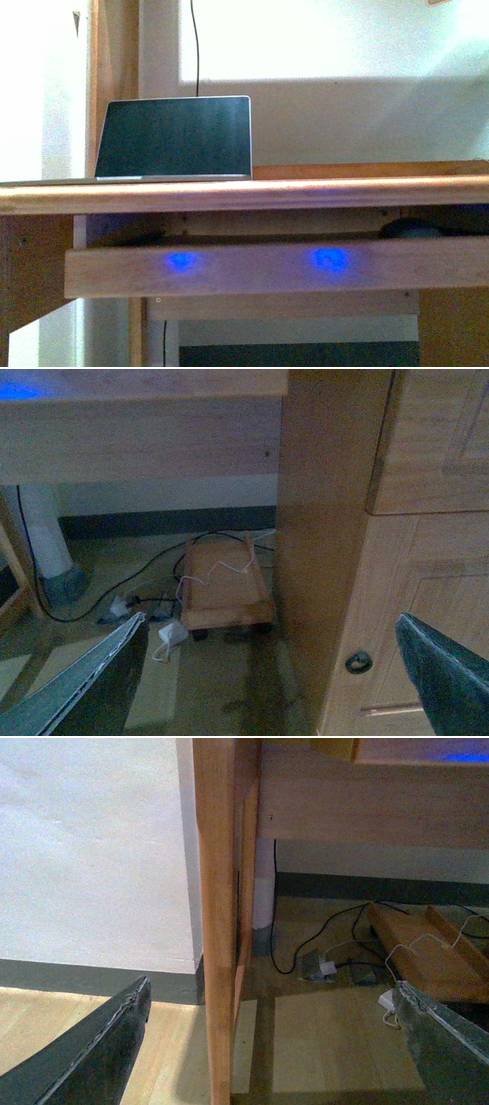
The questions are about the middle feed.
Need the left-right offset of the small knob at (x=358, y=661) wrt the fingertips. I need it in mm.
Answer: 168 millimetres to the right.
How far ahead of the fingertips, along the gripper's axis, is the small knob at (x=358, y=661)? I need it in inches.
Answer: 9.8 inches.
